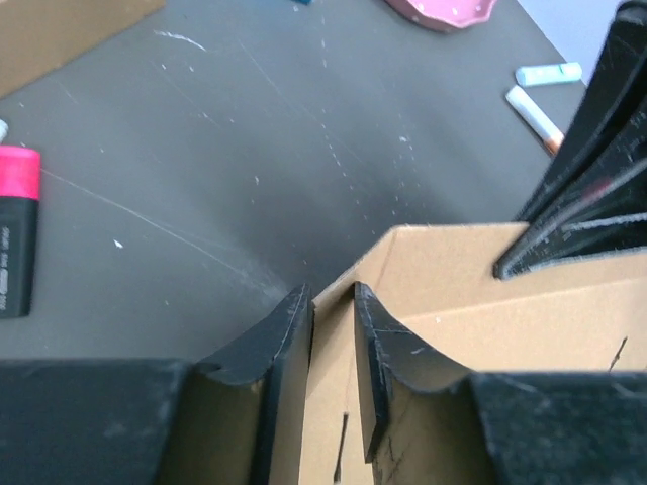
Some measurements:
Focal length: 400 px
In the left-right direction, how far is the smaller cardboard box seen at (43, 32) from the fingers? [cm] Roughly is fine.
19 to the left
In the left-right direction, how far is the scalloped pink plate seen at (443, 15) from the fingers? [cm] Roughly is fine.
13 to the right
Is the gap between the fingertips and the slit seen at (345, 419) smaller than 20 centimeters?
yep
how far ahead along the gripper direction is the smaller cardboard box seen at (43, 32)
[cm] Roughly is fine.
18
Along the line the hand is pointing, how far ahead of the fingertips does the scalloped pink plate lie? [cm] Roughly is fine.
41
